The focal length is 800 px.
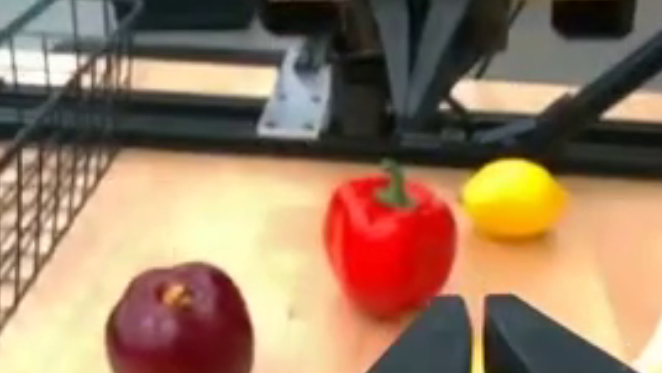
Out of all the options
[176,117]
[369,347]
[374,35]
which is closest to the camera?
[374,35]

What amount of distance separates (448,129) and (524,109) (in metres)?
0.106

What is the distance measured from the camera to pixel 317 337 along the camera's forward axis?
473 mm

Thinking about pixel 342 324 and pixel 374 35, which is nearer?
pixel 374 35

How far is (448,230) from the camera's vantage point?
465 millimetres

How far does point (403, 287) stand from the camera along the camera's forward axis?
45.9 cm

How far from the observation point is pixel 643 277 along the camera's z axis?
52.4cm

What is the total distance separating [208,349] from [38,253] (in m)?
0.217

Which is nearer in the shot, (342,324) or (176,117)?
(342,324)

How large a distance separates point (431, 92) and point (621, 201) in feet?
1.062

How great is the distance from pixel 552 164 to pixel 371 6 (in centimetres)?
32.8

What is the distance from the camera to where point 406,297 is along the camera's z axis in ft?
1.523

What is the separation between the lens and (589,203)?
23.80 inches

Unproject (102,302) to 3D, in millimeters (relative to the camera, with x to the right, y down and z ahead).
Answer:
(-138, 71, 500)

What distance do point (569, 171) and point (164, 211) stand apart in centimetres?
31.8

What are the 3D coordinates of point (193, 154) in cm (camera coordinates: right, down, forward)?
(-10.9, -2.5, 66.1)

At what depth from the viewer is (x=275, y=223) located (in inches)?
22.71

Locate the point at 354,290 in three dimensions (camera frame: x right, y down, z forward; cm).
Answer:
(1.5, 6.1, 46.6)

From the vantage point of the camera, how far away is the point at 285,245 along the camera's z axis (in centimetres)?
55.3

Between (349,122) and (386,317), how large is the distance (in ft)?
0.707

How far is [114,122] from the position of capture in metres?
0.674

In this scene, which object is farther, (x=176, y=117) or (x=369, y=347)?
(x=176, y=117)

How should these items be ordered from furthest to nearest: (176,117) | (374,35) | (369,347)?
(176,117) → (369,347) → (374,35)
